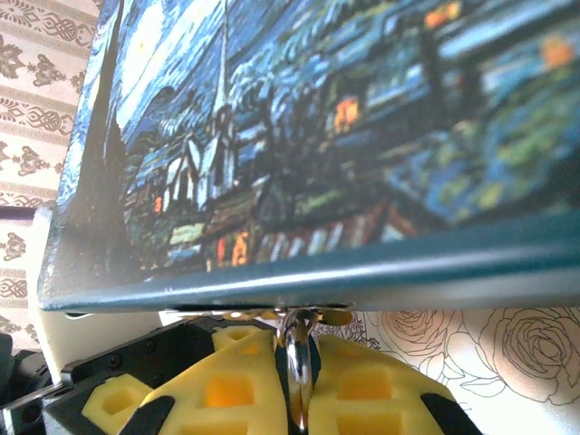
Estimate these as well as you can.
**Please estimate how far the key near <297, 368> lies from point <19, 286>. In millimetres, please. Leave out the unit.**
691

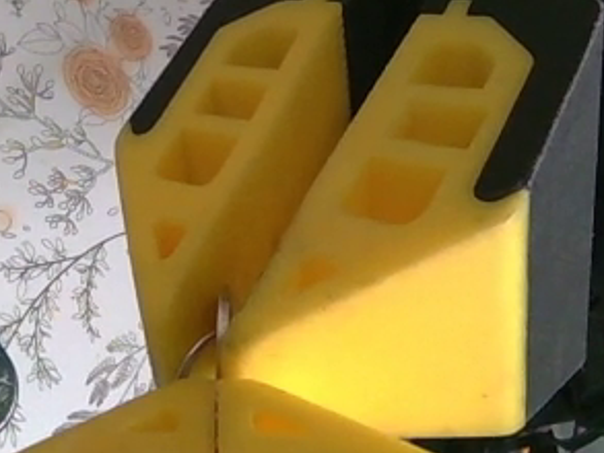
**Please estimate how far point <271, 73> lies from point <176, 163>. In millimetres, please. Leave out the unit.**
20

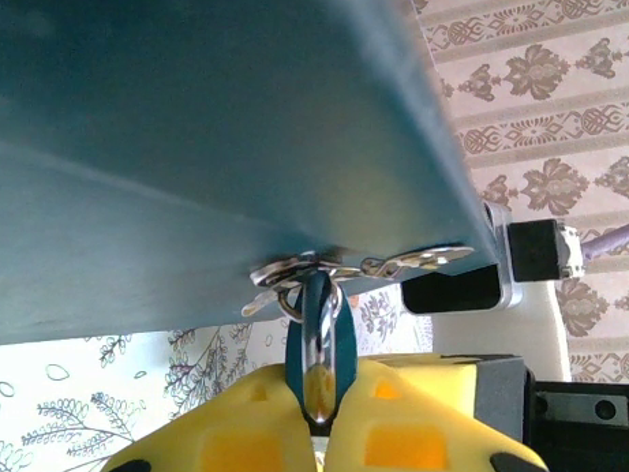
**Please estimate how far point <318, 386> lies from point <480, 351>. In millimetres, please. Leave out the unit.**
138

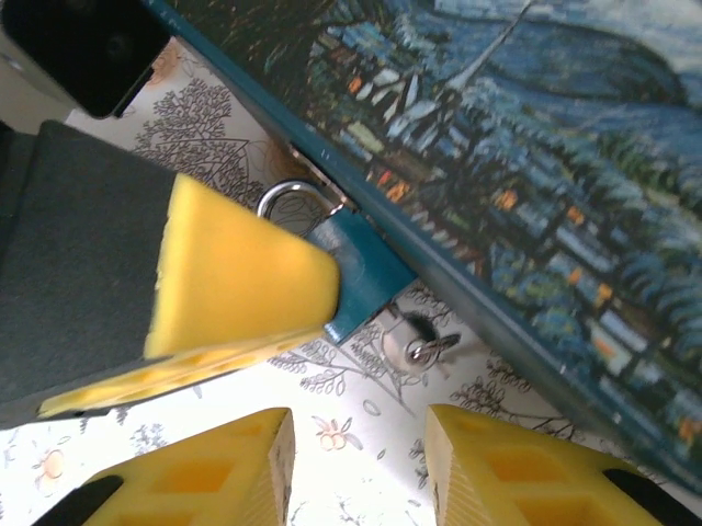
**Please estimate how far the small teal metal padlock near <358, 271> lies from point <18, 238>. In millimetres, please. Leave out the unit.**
66

